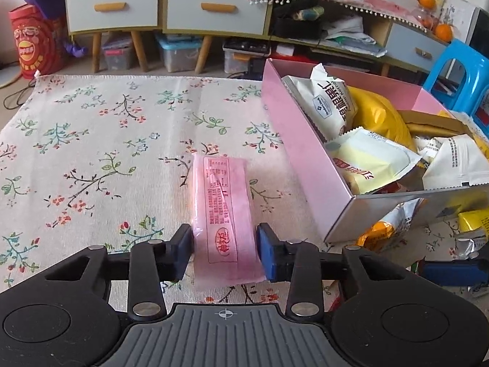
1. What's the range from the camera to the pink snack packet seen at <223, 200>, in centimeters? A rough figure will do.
15 cm.
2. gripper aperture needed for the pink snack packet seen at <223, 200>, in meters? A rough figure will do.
0.03 m.
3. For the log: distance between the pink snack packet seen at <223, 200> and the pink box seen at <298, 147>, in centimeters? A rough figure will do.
8 cm.
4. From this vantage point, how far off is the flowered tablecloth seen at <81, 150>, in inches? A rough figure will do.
8 in.
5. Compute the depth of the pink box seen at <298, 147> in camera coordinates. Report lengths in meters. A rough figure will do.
0.20 m.
